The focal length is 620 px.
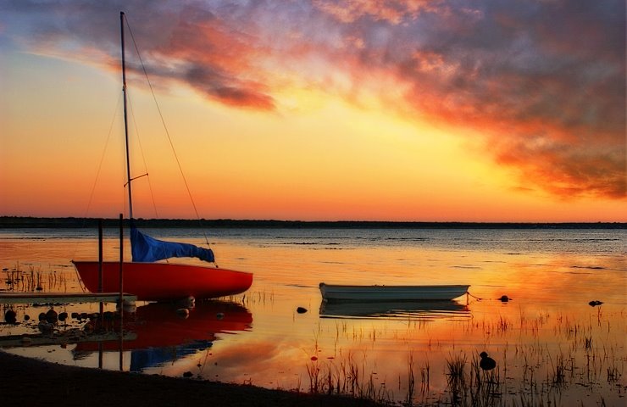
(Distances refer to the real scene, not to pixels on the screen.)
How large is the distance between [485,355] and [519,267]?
127ft

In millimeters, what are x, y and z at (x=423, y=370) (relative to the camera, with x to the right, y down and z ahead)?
(2566, 3913, 14422)

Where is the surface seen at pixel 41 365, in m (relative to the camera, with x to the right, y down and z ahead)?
(-5.35, 3.17, 12.12)

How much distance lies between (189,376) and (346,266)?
37982 mm

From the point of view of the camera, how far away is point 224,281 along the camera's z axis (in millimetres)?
25016

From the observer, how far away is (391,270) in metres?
47.1

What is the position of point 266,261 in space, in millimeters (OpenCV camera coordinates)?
(-4112, 5075, 53938)

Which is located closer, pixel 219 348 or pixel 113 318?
pixel 219 348

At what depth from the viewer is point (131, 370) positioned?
1374 centimetres

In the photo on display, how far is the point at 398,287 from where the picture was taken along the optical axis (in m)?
27.0

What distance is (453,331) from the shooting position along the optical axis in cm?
2036

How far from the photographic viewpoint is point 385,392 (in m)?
12.5

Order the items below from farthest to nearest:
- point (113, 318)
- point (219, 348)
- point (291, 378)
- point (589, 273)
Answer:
1. point (589, 273)
2. point (113, 318)
3. point (219, 348)
4. point (291, 378)

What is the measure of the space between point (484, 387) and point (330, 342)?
611cm

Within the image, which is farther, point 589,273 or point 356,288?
point 589,273

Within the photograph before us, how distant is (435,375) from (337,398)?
4.20m

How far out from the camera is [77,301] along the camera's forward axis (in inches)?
703

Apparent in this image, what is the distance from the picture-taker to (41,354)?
14547 millimetres

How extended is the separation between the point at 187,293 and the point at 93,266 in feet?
12.7

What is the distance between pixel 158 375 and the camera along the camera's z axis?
11898 millimetres

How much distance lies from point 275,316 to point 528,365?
1014 cm

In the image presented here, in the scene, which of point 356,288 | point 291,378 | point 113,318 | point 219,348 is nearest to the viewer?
point 291,378
